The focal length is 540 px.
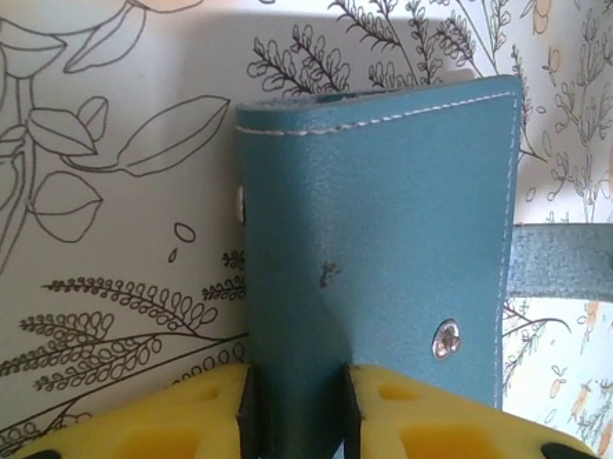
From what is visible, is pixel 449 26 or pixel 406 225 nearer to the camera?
pixel 406 225

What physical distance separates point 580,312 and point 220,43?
20.4 centimetres

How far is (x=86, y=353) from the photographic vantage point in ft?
0.25

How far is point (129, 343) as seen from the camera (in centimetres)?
8.2

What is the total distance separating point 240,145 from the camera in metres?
0.08

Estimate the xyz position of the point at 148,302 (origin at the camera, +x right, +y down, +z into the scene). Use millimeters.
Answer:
(-24, 11, 83)

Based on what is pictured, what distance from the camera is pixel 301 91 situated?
0.10 m

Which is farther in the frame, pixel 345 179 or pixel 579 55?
pixel 579 55

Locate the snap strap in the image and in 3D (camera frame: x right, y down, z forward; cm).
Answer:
(595, 263), at (7.0, 0.8, 13.2)

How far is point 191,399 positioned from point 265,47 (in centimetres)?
5.6

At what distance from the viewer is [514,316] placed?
18.0cm

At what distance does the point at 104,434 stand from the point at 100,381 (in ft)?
0.03

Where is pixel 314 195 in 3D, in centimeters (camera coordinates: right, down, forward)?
(0.1, -0.5, 7.6)

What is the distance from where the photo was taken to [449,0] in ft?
0.39

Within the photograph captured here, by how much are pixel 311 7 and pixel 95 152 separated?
0.150 ft

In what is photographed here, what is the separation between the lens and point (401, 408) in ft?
0.24

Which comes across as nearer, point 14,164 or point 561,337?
point 14,164

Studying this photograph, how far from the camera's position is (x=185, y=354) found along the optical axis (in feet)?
0.29
